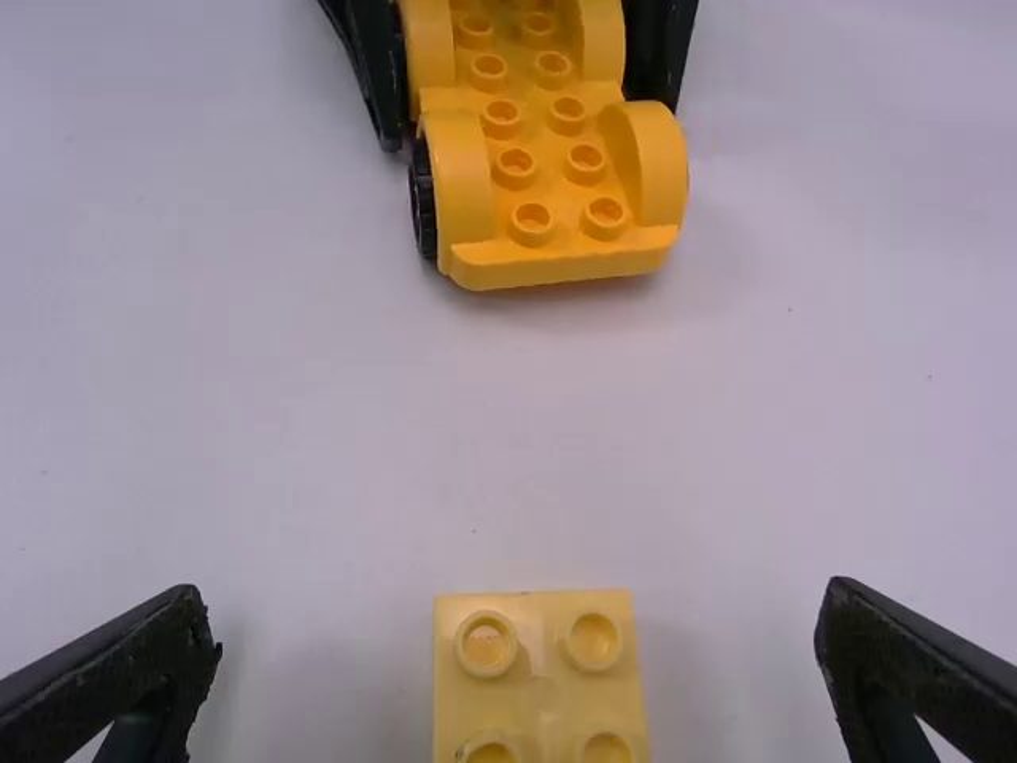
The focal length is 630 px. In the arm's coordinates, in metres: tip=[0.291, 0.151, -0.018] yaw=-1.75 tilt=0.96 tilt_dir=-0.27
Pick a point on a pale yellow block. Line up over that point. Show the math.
Pale yellow block: pixel (542, 676)
Spot straight below the gripper: (512, 619)
Error right in the image ≈ 0.004 m
Error up in the image ≈ -0.007 m
Image right, in the arm's axes = (cos(yaw), sin(yaw)) = (cos(-1.75), sin(-1.75)) = (-0.178, -0.984)
Image up, in the arm's axes = (-sin(yaw), cos(yaw)) = (0.984, -0.178)
Move = error right × image right + error up × image up = 0.004 × (-0.178, -0.984) + (-0.007) × (0.984, -0.178) = (-0.008, -0.003) m
New position = tip + move = (0.291, 0.151) + (-0.008, -0.003) = (0.283, 0.148) m
Distance to move = √((-0.008)² + (-0.003)²) = 0.009 m
Lined up before the move (within 0.02 m)? 0.009 < 0.02, so yes
